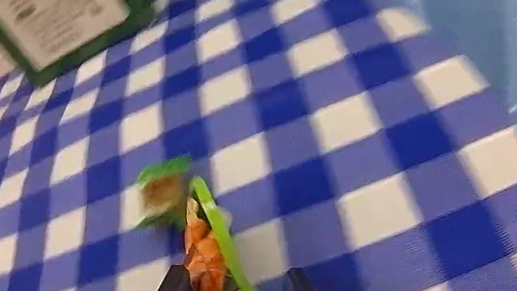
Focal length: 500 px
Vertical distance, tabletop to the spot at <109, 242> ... 0 centimetres
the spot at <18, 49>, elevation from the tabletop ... 4 centimetres
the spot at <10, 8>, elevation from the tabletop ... 8 centimetres
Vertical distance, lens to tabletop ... 17 centimetres
